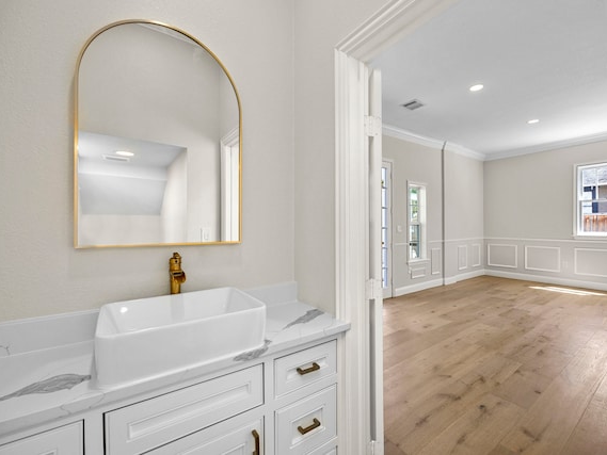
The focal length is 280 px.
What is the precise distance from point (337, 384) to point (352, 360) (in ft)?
0.43

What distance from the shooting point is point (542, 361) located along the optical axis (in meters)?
2.49

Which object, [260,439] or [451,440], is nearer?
[260,439]

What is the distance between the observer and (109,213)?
1238mm

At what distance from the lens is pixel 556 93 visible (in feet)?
10.9

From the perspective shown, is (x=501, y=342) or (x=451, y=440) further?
(x=501, y=342)

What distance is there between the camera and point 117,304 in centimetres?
117

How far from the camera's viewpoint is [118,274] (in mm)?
1253

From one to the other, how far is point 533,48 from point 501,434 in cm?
314

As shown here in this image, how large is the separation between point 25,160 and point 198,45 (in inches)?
35.7

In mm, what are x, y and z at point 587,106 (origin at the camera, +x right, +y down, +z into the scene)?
(3904, -1670, 3683)

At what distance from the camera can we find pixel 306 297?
1598mm

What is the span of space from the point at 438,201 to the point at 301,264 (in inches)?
185

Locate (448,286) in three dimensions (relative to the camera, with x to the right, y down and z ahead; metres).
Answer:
(2.91, 1.17, 5.45)

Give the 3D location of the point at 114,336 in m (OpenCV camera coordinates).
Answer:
(-0.53, 0.31, 0.80)

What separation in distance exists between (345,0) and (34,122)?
1.42 metres

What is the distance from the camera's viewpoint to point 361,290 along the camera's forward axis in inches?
52.4

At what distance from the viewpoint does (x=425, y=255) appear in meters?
5.19

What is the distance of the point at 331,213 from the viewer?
55.1 inches

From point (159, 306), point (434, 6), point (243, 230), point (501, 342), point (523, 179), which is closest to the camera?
point (434, 6)

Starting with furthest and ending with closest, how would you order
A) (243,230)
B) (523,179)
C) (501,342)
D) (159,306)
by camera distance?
(523,179) > (501,342) > (243,230) > (159,306)

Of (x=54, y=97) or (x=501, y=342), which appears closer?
(x=54, y=97)

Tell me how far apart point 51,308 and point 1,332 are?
0.14 m
